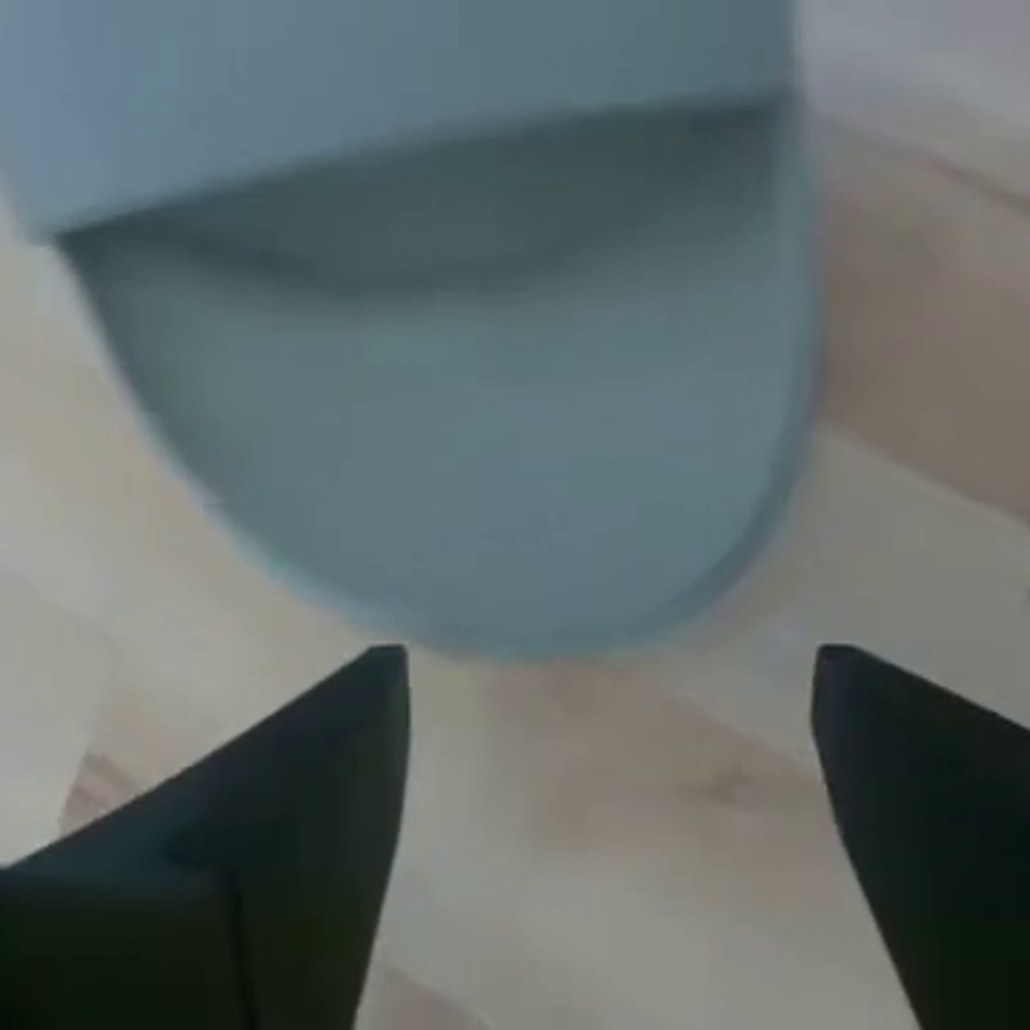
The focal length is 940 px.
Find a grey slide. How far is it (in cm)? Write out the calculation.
Location: (424, 218)
Edge pixels: (104, 327), (816, 327)
Size in pixels = 816 - 104 = 712 px
Physical size: about 9.5 cm
Distance = focal length * physical size / size in pixels = 940 * 9.5 / 712 = 12.5 cm
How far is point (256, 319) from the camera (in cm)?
12.6
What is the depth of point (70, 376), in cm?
16.0
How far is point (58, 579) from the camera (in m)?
0.17
